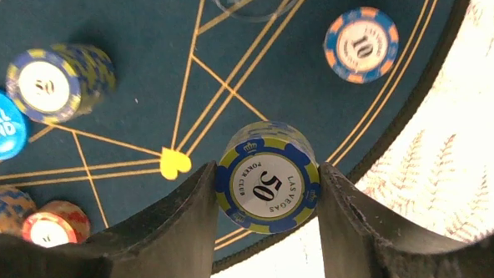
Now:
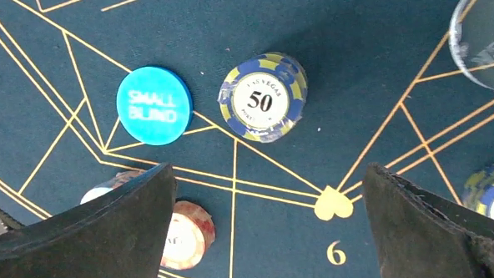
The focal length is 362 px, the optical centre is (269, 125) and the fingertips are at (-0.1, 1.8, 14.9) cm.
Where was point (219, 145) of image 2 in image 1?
[62, 141]
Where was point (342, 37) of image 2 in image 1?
[123, 14]
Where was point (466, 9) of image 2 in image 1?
out of view
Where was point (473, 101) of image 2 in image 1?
[247, 36]
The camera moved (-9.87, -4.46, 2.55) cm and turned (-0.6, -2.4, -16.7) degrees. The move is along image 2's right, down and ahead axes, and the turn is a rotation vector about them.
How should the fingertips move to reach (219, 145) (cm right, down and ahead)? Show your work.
Same point in image 1: (62, 141)
Lens distortion: small
With the camera's turn undone = (62, 141) rotated by (0.6, 2.4, 16.7) degrees = (86, 80)
Shift in x = 86 − 219 = -133 px
Pixels from centre = 86 − 269 = -183 px
Depth = (focal length × move right − pixels from centre × move ahead) / shift = (362 × (-9.87) − (-183) × 2.55) / (-133) = (-3572.94 − (-466.65)) / (-133) = -3106.29 / (-133) = 23.4 cm
Right of the camera = (x − centre x) × depth / focal length = (219 − 269) × 23.4 / 362 = -3.2 cm
Down from the camera = (y − centre y) × depth / focal length = (145 − 125) × 23.4 / 362 = 1.3 cm
From the fingertips = (right, down, depth) − fingertips = (-3.2, 1.3, 23.4) − (-0.1, 1.8, 14.9) = (-3.1, -0.5, 8.5) cm
Between the fingers? no
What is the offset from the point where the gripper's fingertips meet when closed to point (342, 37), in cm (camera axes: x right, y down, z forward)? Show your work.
Same point in image 1: (123, 14)
Lens distortion: small
With the camera's turn undone = (123, 14) rotated by (0.6, 2.4, 16.7) degrees = (178, -23)
Shift in x = 178 − 342 = -164 px
Pixels from centre = 178 − 269 = -91 px
Depth = (focal length × move right − pixels from centre × move ahead) / shift = (362 × (-9.87) − (-91) × 2.55) / (-164) = (-3572.94 − (-232.05)) / (-164) = -3340.89 / (-164) = 20.4 cm
Right of the camera = (x − centre x) × depth / focal length = (342 − 269) × 20.4 / 362 = 4.1 cm
Down from the camera = (y − centre y) × depth / focal length = (37 − 125) × 20.4 / 362 = -5.0 cm
From the fingertips = (right, down, depth) − fingertips = (4.1, -5.0, 20.4) − (-0.1, 1.8, 14.9) = (4.2, -6.8, 5.5) cm
Between the fingers? no
